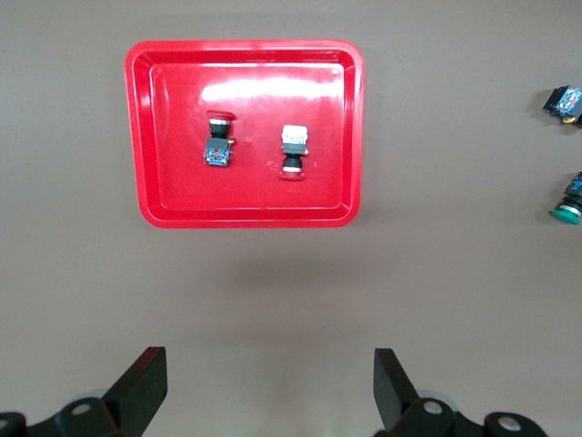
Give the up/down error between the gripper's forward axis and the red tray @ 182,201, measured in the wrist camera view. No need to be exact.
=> Up 60 mm.
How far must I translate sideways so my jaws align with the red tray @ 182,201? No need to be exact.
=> Left 166 mm.
